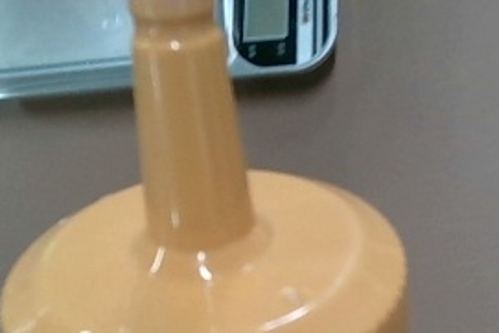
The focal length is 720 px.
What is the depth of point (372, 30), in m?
0.351
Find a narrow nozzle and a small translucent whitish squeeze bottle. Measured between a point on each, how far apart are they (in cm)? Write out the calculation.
Narrow nozzle: at (186, 116), depth ≈ 8.1 cm
Small translucent whitish squeeze bottle: at (203, 328), depth ≈ 7.9 cm
Offset across the image ≈ 2.4 cm
Depth offset = 8.1 - 7.9 = 0.2 cm
Distance = √(offset across the image² + depth offset²) = √(2.4² + 0.2²) = 2.4 cm
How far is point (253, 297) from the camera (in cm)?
8.3
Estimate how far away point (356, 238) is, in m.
0.092
